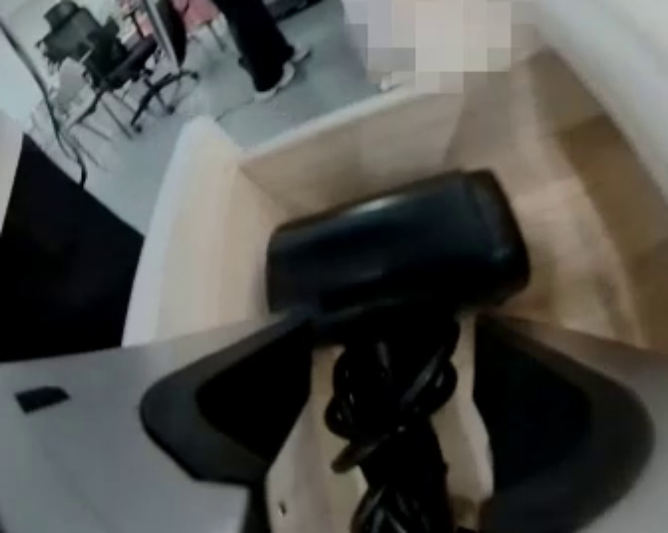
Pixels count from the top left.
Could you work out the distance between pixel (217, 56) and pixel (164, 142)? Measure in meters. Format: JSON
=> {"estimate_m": 0.80}
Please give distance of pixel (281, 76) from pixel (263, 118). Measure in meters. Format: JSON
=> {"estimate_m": 0.26}
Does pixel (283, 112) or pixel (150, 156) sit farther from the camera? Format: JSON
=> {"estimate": "pixel (150, 156)"}
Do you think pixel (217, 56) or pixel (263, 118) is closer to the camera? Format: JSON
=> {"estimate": "pixel (263, 118)"}
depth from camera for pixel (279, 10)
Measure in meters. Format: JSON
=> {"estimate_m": 1.62}
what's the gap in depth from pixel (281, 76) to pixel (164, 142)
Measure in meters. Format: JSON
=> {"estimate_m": 0.32}
